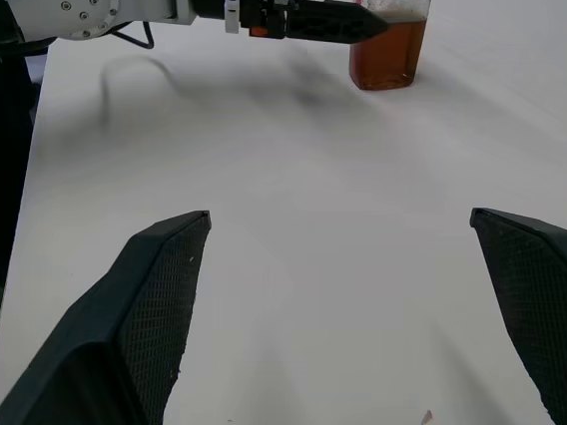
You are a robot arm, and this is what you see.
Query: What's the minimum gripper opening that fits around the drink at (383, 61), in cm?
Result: 6 cm.
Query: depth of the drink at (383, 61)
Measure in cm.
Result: 33 cm.
